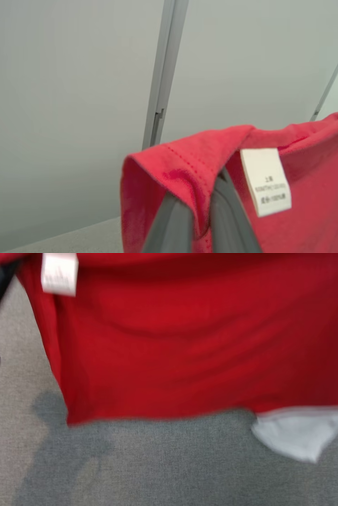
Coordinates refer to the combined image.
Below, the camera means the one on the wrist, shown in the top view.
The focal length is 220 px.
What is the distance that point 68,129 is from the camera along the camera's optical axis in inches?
23.38

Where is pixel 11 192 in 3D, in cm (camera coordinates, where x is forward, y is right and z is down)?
(58.5, -38.3, 16.1)

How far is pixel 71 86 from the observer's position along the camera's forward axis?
0.55 meters

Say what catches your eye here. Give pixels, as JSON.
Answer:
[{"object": "red hem", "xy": [168, 162]}, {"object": "label", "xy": [266, 181]}]

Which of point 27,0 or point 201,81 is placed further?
point 201,81

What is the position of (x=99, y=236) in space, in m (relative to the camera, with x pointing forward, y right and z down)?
(0.434, -0.131, 0.211)

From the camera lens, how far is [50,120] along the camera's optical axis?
56.2 cm

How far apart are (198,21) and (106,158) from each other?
19.15 inches

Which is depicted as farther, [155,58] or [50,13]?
[155,58]

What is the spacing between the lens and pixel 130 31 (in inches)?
22.28

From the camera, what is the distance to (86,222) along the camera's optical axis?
0.74 metres

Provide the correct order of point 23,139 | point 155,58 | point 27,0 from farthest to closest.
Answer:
point 155,58, point 23,139, point 27,0

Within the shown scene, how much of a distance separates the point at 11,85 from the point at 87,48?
16.9cm

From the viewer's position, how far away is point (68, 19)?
0.49 meters

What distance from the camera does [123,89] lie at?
24.61 inches

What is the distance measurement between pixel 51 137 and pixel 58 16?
0.28m

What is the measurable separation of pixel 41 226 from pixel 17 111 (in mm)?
353

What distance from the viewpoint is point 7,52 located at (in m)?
0.47
